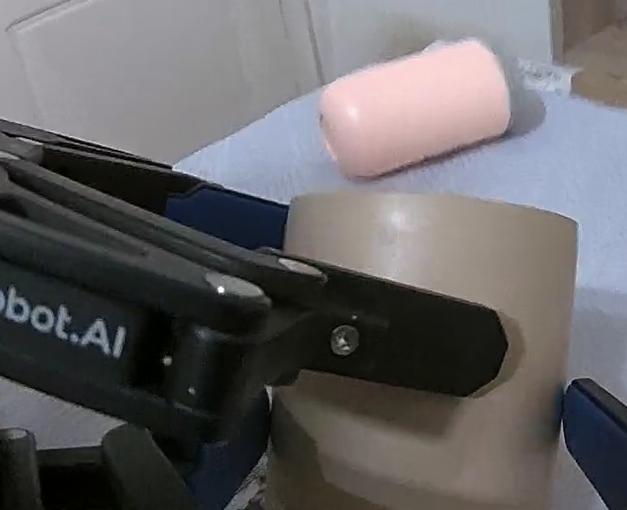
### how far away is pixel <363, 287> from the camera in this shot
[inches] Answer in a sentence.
Pixel <363, 287> sits 3.9 in from the camera.

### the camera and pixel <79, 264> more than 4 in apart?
no

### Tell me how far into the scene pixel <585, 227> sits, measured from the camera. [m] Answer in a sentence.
The estimated depth of pixel <585, 227> from the camera is 0.293 m.

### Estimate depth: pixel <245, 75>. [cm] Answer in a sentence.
Relative to the camera, pixel <245, 75> sits at a depth of 143.1 cm.

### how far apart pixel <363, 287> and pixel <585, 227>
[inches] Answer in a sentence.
The vector from pixel <363, 287> to pixel <585, 227> has a length of 9.0 in.

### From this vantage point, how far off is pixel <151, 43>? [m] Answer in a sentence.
The camera sees pixel <151, 43> at a depth of 1.253 m.

